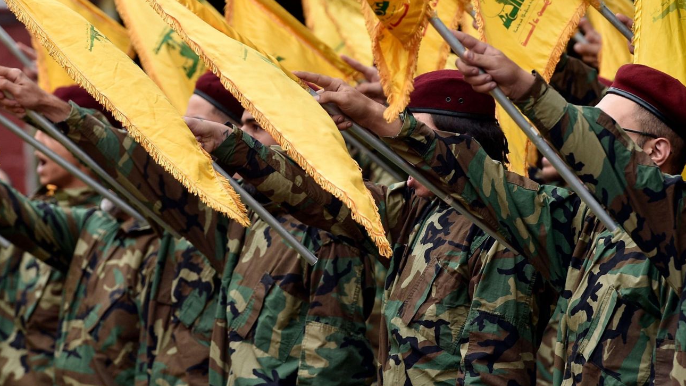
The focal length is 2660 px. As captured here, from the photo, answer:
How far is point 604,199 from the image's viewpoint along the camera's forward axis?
21.8 ft

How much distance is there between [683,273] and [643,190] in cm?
25

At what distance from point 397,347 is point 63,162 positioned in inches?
85.1

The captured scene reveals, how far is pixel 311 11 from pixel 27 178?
6.15 metres

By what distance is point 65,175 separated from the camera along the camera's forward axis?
40.4 feet

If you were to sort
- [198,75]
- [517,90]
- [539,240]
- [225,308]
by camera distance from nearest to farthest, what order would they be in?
1. [517,90]
2. [539,240]
3. [225,308]
4. [198,75]

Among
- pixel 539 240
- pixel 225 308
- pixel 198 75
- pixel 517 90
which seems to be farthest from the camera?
pixel 198 75

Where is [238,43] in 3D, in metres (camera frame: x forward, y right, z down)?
(7.99, -0.31, -0.45)

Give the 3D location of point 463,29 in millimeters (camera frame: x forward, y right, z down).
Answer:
(11490, 521, -705)

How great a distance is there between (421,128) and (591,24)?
15.7 ft

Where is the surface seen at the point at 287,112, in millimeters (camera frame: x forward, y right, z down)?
(7493, -156, -227)

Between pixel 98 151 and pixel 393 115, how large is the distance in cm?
214

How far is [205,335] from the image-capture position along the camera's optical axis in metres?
9.91

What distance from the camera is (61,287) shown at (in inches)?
465

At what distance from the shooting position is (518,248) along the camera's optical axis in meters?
7.75

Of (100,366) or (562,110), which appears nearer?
(562,110)

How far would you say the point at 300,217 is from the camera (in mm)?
8686

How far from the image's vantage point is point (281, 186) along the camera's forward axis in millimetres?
8475

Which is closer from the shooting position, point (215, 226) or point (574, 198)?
point (574, 198)

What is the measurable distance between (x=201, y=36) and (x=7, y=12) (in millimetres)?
11629

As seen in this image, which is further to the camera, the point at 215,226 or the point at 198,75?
the point at 198,75

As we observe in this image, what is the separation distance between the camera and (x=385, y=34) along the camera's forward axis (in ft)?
23.7

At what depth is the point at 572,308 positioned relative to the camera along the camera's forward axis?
7.31m
